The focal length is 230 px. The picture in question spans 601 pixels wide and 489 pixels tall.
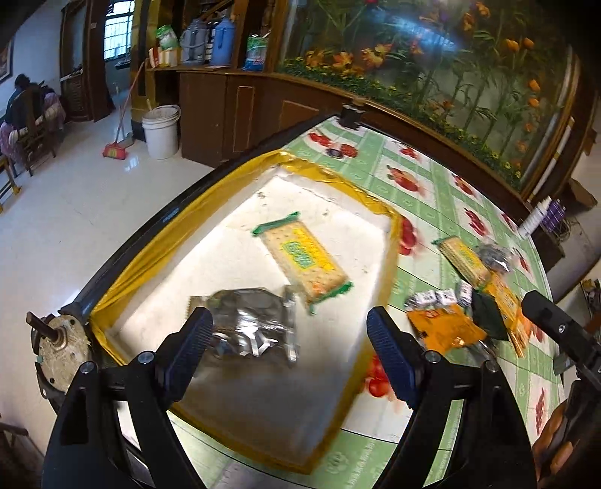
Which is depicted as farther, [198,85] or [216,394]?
[198,85]

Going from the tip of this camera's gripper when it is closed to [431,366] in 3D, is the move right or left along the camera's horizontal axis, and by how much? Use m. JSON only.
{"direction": "right", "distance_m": 0.051}

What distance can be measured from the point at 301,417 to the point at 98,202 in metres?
1.76

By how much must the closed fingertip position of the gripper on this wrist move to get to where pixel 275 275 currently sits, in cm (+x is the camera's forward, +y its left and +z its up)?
(9.0, 1.3, 0.7)

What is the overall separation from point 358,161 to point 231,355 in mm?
408

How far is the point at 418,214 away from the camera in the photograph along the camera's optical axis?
1.147 ft

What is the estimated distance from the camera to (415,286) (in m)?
0.25

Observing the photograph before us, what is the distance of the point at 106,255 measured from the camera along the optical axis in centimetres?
97.8

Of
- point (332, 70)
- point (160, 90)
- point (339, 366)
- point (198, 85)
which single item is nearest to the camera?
point (339, 366)

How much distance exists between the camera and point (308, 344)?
18.3cm

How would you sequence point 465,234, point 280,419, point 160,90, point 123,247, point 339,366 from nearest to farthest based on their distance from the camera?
point 280,419, point 339,366, point 123,247, point 465,234, point 160,90

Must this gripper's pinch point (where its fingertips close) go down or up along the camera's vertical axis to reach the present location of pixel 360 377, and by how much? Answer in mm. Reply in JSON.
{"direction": "down", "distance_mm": 59}

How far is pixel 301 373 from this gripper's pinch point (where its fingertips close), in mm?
75

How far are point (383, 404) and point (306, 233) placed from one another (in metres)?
0.18

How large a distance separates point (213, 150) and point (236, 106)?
0.37 metres

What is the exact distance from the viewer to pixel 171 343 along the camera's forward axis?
0.08 m

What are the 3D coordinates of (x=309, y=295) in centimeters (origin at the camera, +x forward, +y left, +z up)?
(19.4, -1.7, -4.1)

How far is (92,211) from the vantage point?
113.6 centimetres

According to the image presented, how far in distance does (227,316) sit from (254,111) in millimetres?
1482

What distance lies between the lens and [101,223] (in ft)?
3.59

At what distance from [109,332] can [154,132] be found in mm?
1802

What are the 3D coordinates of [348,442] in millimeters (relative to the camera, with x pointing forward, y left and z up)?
(131, -47, -156)

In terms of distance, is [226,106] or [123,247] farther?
[226,106]

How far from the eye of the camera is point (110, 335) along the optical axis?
13.5 cm

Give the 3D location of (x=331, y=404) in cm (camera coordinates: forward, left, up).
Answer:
(15.2, -3.4, -12.5)

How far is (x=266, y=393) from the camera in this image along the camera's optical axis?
150mm

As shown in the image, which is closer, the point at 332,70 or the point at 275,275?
the point at 275,275
